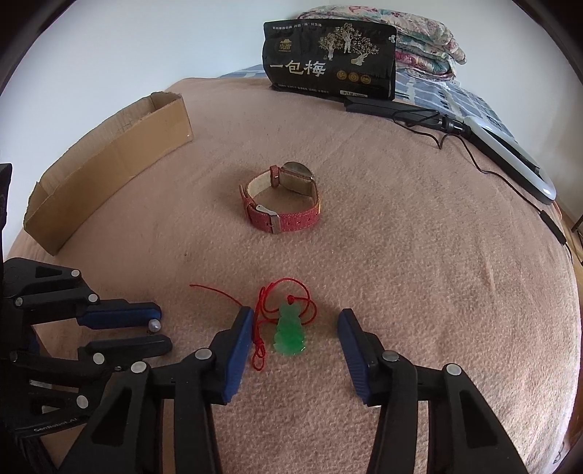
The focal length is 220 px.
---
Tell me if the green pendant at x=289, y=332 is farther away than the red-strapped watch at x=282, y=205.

no

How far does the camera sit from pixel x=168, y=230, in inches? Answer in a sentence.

From the viewpoint of this photo, pixel x=168, y=230 is 6.4 in away.

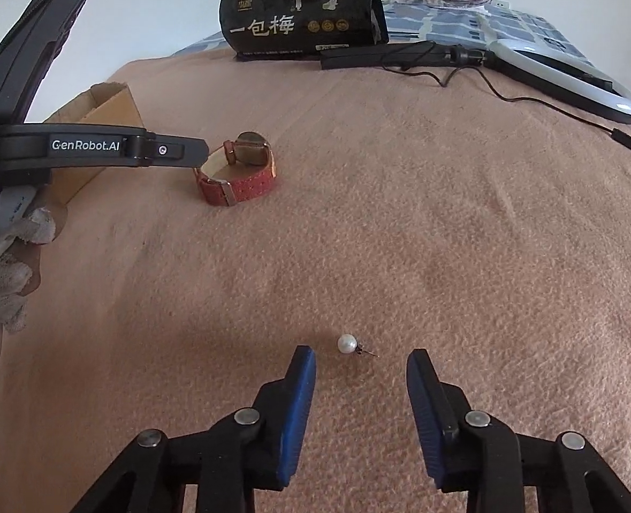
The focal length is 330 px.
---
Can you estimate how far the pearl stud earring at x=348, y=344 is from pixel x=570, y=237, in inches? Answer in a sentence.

The segment joining pixel x=570, y=237 and the pearl stud earring at x=348, y=344 has a length of 6.0 in.

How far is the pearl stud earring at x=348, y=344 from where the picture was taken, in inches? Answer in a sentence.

In this image, the depth of the pearl stud earring at x=348, y=344 is roughly 5.4 in.

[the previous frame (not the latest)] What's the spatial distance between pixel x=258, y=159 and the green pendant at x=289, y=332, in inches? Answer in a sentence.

The Euclidean distance from pixel x=258, y=159 to the green pendant at x=289, y=332 measures 6.6 in.

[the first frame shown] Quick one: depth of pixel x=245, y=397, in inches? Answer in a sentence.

The range from the camera to pixel x=245, y=397 is 3.9 in.

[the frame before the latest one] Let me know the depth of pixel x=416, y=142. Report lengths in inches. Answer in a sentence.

The z-distance from the camera to pixel x=416, y=142 is 9.3 in.

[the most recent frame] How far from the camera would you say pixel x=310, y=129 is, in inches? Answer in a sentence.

Along the camera's viewing axis, pixel x=310, y=129 is 10.3 in out.

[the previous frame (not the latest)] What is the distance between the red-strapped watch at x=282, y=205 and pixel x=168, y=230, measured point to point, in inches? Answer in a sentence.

The direct distance between the red-strapped watch at x=282, y=205 and pixel x=168, y=230 works out to 3.8 in.

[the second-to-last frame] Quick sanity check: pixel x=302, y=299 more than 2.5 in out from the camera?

yes

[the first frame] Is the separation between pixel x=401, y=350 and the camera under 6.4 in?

yes

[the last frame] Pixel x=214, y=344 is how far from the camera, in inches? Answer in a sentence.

Pixel x=214, y=344 has a depth from the camera of 6.0 in.

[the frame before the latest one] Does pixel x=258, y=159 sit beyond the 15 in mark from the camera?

no

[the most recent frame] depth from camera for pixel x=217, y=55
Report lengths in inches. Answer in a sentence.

The distance between the lens and pixel x=217, y=55 is 19.0 in.

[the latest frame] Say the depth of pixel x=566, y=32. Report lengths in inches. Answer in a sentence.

The camera sees pixel x=566, y=32 at a depth of 34.2 in.

